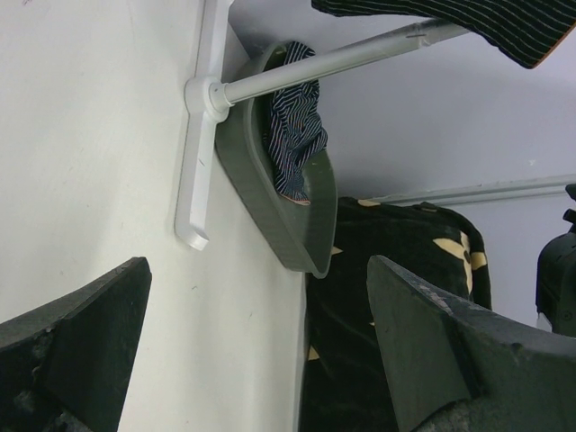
Query: So how much further back is pixel (325, 211) than pixel (148, 203), then? (Unit: centimetres)
Result: 40.8 cm
Query: Report the depth value at pixel (506, 59). (Unit: centimetres)
Result: 62.1 cm
Query: Please tell me the depth of the basin located at (272, 216) as seen from the camera. (Unit: centimetres)
Result: 54.5 cm
Query: Does pixel (175, 336) lie beyond 20 cm of the camera?
Result: yes
Query: What depth does the camera see pixel (403, 247) at? (Unit: centimetres)
Result: 73.1 cm
Query: What's the distance to pixel (376, 221) from the camera position? (Unit: centimetres)
Result: 76.5 cm
Query: What distance is there between pixel (148, 203) and the basin located at (272, 216)? (Unit: centimetres)
Result: 20.8 cm
Query: distance from camera to pixel (503, 292)? (Unit: centimetres)
Result: 82.1 cm
